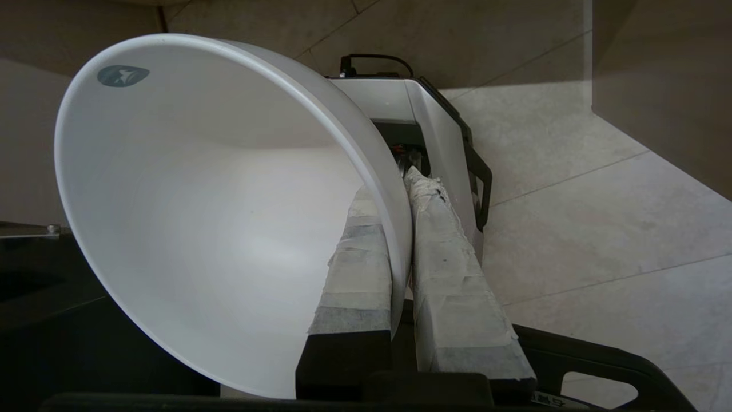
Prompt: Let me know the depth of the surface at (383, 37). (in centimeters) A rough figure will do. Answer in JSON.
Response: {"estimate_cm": 102}

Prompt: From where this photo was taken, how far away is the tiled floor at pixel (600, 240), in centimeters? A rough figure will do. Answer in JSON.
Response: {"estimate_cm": 104}

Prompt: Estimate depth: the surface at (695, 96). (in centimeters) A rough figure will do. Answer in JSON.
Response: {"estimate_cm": 39}

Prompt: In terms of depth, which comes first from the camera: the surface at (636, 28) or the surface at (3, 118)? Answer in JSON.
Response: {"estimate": "surface at (636, 28)"}

